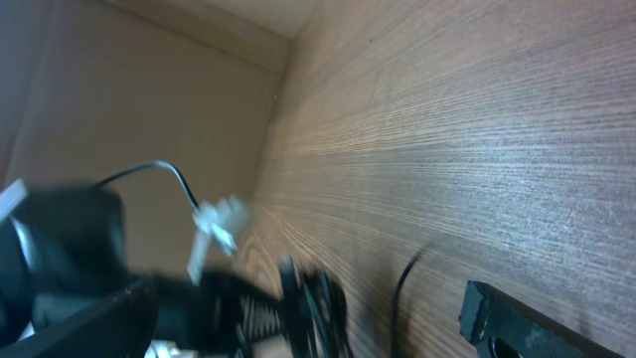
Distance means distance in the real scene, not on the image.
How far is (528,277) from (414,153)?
137 millimetres

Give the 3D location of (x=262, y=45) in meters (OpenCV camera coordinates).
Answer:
(-0.152, -0.388, 0.938)

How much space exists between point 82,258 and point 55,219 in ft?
0.09

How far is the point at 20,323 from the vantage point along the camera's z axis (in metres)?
0.21

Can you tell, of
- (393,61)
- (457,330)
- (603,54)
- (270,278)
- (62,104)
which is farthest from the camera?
(62,104)

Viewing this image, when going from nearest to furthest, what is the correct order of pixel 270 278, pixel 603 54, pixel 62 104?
pixel 603 54 → pixel 270 278 → pixel 62 104

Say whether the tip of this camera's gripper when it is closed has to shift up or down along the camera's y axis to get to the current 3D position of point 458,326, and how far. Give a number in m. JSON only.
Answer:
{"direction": "down", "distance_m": 0.055}

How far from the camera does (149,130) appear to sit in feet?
2.82

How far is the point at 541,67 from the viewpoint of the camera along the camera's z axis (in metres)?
0.19

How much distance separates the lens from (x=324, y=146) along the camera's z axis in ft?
1.58

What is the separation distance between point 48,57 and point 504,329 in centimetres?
107.9

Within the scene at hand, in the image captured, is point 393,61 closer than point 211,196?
Yes

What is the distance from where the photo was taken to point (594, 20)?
0.17 meters

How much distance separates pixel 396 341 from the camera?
239 millimetres

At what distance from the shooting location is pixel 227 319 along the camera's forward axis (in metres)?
0.24

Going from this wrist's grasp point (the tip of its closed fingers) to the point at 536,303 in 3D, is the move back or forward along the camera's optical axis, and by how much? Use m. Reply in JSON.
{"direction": "forward", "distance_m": 0.062}

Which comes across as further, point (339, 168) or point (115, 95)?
point (115, 95)

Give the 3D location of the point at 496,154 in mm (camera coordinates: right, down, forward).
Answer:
(113, -15, 200)

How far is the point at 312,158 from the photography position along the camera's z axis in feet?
1.69

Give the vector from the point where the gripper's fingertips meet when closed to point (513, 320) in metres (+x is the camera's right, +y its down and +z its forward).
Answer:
(0.046, -0.002, -0.021)

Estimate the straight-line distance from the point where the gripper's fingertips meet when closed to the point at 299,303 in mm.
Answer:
175

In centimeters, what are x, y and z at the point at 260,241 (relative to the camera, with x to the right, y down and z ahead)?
(-11.5, 13.4, 68.8)

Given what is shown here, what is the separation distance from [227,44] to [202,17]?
0.311 feet

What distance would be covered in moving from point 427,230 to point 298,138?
0.42m

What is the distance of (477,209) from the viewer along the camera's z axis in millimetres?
203

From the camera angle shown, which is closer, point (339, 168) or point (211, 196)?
point (339, 168)

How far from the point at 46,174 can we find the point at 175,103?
1.199 ft
